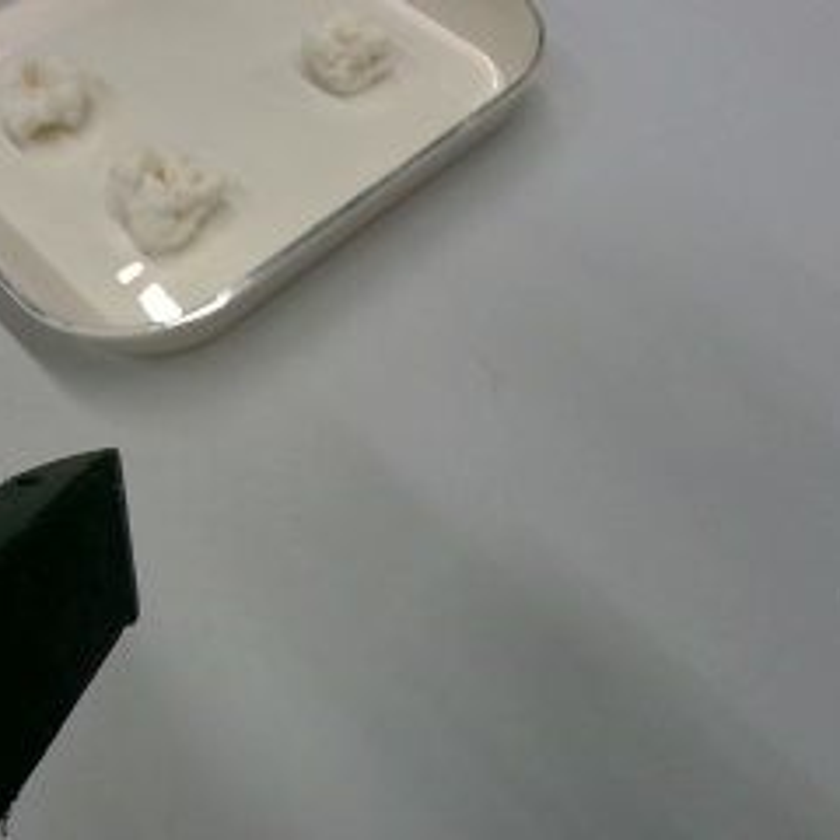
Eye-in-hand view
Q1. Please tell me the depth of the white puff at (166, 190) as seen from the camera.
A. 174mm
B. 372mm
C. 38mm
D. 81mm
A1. A.

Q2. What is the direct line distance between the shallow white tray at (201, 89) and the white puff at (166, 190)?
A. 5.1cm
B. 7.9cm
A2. A.

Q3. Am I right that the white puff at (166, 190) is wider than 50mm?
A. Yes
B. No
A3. B.

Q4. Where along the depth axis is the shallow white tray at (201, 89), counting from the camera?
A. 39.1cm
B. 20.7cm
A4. B.

